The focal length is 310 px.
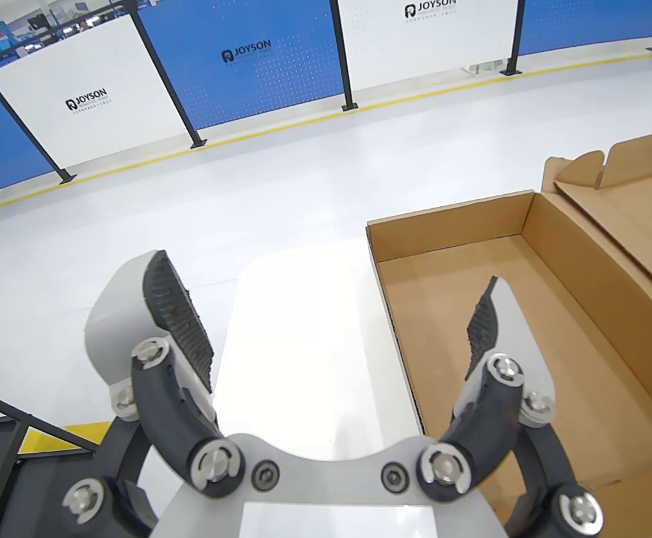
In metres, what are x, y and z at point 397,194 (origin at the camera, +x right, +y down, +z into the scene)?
(0.412, -0.431, 1.756)

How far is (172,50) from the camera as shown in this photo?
2185 millimetres

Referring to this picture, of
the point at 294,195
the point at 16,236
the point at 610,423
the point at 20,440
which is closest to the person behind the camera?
the point at 610,423

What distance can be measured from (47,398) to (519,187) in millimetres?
2490

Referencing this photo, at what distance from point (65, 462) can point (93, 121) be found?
266.5 centimetres

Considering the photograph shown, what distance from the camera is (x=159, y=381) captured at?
72 millimetres

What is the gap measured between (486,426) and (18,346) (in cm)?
214.5

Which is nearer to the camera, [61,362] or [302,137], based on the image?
[61,362]

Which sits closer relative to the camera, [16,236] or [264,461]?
[264,461]

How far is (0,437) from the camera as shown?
2.279 ft

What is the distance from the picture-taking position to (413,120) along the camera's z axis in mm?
2314

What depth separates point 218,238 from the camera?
5.767 feet

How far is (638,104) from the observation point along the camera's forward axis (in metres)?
2.023

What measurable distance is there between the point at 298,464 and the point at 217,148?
112.74 inches

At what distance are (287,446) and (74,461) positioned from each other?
93.4cm

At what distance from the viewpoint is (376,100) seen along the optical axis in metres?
2.677

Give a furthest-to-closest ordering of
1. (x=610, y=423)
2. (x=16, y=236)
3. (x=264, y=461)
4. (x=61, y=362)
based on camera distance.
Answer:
(x=16, y=236) → (x=61, y=362) → (x=610, y=423) → (x=264, y=461)

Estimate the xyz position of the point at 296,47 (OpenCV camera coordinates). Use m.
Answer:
(-0.237, -1.763, 2.323)

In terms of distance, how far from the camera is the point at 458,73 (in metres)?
2.818

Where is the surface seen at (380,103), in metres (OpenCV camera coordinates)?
(0.480, -1.448, 2.608)

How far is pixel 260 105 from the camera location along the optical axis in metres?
2.590

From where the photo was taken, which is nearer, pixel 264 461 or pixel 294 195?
pixel 264 461

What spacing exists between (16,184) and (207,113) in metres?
2.038
